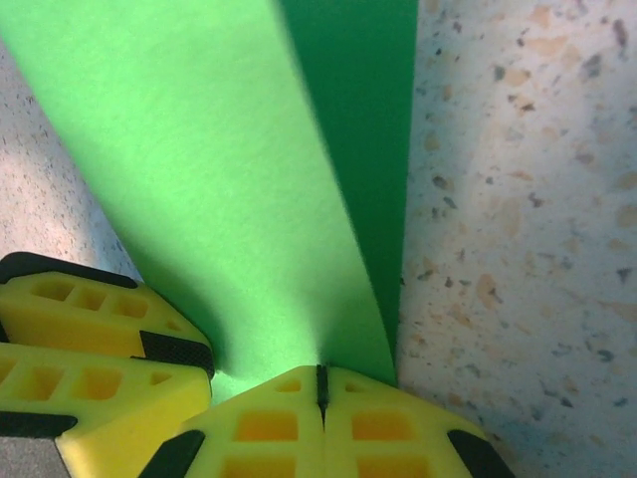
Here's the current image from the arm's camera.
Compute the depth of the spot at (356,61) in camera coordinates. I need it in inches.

2.6 in

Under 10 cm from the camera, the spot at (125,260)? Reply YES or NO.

NO

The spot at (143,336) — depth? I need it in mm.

117 mm

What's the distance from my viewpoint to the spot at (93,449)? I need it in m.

0.084 m

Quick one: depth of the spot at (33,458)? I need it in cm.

8.1 cm

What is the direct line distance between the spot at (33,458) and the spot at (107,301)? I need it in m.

0.050 m

